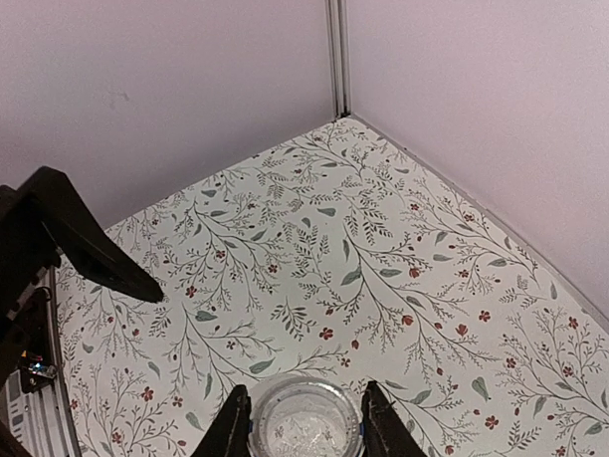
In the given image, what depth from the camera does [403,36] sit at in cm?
50.5

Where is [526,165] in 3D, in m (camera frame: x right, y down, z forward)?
(0.325, -0.091, 0.418)

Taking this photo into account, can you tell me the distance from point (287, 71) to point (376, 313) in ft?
1.661

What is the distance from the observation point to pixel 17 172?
457mm

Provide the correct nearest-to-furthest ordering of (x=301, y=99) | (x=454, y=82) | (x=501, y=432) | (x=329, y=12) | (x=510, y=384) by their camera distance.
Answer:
(x=501, y=432) < (x=510, y=384) < (x=454, y=82) < (x=329, y=12) < (x=301, y=99)

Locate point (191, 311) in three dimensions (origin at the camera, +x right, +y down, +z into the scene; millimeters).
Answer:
(-160, 117, 455)

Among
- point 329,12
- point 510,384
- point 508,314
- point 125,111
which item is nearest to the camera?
point 510,384

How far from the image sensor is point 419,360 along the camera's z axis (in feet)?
1.233

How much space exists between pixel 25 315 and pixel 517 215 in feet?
2.735

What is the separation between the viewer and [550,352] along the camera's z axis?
346 millimetres

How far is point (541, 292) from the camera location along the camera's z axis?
40.5 cm

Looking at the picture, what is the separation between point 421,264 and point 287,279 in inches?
7.60

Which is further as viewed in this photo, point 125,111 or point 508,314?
point 125,111

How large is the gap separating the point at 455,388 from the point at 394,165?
0.405 meters

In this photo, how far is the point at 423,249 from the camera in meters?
0.482

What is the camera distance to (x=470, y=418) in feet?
1.043

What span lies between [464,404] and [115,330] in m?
0.484

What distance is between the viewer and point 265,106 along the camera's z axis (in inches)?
26.75

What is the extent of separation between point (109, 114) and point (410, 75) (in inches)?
21.19

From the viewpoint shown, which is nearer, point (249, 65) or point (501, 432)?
point (501, 432)

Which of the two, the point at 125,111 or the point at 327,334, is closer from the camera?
the point at 327,334

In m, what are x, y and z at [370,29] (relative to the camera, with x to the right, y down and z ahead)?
(0.127, -0.378, 0.562)

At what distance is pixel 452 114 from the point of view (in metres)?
0.507
